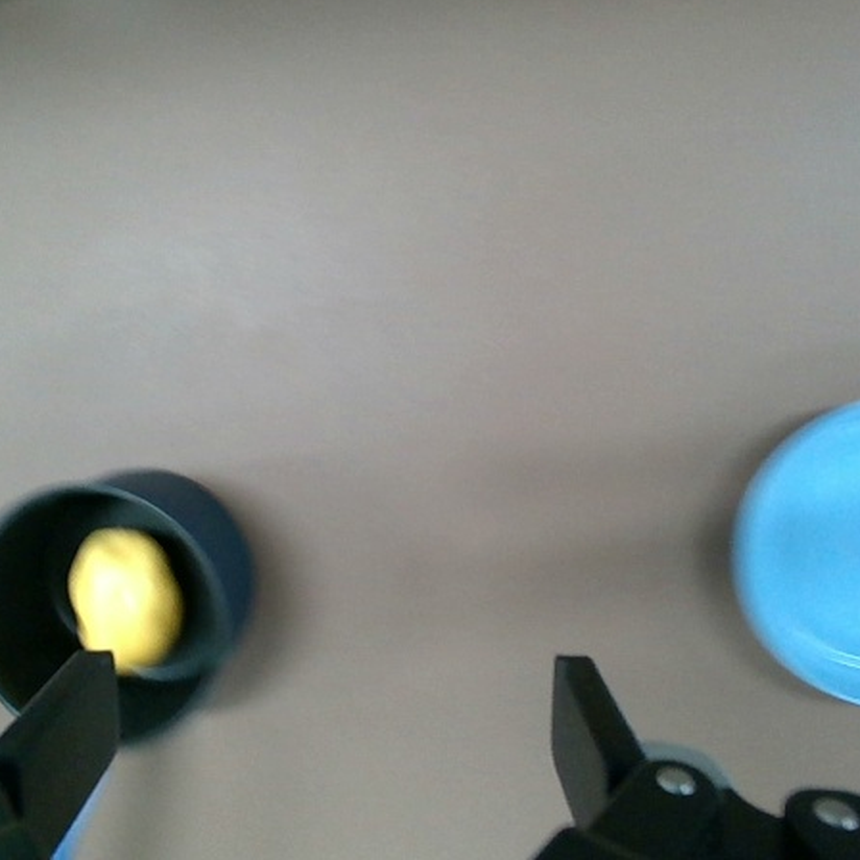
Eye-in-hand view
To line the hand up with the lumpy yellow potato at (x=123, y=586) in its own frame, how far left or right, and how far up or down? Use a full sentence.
The in-plane displacement from the gripper axis to the lumpy yellow potato at (x=123, y=586) amounts to 15.4 cm to the left and 9.1 cm down.
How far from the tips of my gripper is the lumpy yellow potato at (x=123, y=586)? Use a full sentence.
The gap between the jaw tips and the lumpy yellow potato at (x=123, y=586) is about 34.5 cm.
